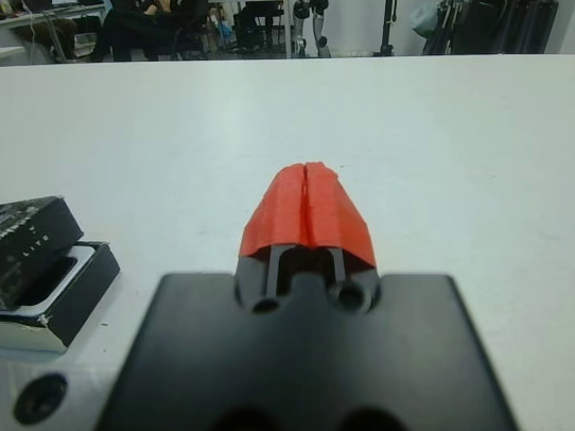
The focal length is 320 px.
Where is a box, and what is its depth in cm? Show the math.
Location: (57, 305)
Edges: (28, 290), (63, 352)
Apparent size = √((63 - 28)² + (352 - 290)²) = 71 px
Physical size ≈ 3.1 cm
Distance from the camera = focal length × physical size / apparent size = 320 × 3.1 / 71 = 14.0 cm
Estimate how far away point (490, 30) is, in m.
1.505
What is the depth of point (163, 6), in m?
2.359
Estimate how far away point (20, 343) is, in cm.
13.1
